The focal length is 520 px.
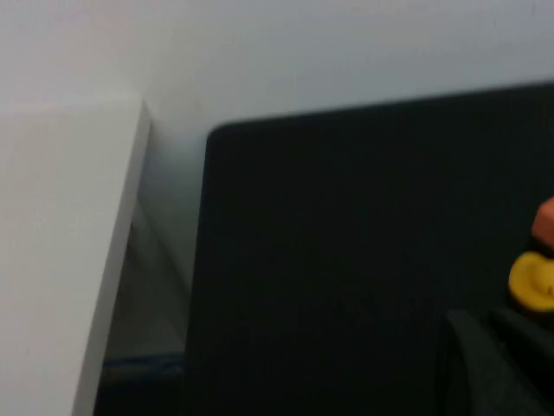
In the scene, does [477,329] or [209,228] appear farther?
[209,228]

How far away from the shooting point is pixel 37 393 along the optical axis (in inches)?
17.31

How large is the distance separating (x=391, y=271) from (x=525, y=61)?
39.0 cm

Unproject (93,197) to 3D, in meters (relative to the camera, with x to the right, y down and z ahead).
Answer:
(-0.218, -0.019, 0.622)

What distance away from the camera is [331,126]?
2.404ft

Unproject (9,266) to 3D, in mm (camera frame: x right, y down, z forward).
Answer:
(-283, 56, 556)

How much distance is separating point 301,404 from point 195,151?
484mm

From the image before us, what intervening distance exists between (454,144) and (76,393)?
51.0 centimetres

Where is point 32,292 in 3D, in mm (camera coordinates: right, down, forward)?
(-244, 78, 525)

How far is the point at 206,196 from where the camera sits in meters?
0.666

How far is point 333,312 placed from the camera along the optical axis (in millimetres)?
516

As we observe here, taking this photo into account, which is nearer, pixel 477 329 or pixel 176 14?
pixel 477 329

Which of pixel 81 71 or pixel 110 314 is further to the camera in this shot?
pixel 81 71

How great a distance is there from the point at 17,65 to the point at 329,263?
508mm

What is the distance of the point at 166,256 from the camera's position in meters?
1.015

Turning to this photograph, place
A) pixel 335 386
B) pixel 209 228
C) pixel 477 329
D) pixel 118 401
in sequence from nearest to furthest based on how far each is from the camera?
pixel 477 329
pixel 335 386
pixel 209 228
pixel 118 401

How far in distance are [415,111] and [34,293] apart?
1.726 feet

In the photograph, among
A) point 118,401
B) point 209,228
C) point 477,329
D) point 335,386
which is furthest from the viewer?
point 118,401

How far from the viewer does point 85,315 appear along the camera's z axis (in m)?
0.494

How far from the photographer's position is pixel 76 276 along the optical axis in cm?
53.2

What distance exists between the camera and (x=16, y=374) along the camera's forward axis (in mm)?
457

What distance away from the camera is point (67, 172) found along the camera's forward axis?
66.4 centimetres

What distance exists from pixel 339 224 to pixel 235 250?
0.402 feet
